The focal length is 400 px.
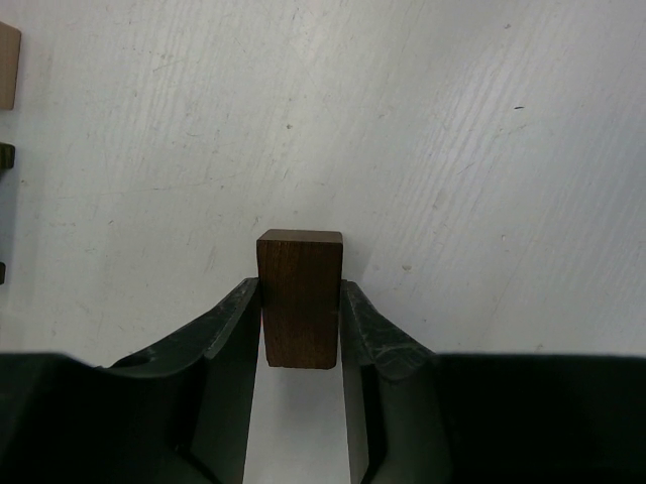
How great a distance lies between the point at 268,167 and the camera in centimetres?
15.4

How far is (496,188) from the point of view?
0.498 feet

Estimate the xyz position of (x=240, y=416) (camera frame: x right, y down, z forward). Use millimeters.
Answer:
(-21, 48, 111)

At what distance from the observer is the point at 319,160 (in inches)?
6.03

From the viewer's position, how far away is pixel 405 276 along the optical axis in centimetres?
16.0

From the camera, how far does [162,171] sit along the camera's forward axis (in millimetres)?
157

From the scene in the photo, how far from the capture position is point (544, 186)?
5.93 inches

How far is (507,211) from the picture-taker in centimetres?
15.3

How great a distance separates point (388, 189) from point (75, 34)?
0.436 feet

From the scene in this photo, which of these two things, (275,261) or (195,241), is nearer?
(275,261)

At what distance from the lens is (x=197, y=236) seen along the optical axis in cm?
16.1

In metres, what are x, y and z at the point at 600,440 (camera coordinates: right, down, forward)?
(0.022, 0.015, 0.030)

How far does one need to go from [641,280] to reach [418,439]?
0.16 meters

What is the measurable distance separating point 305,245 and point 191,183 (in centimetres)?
5.6

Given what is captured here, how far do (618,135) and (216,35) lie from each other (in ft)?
0.51

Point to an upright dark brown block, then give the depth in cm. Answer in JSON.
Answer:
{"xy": [299, 292], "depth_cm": 14.5}

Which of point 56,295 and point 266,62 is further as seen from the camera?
point 56,295
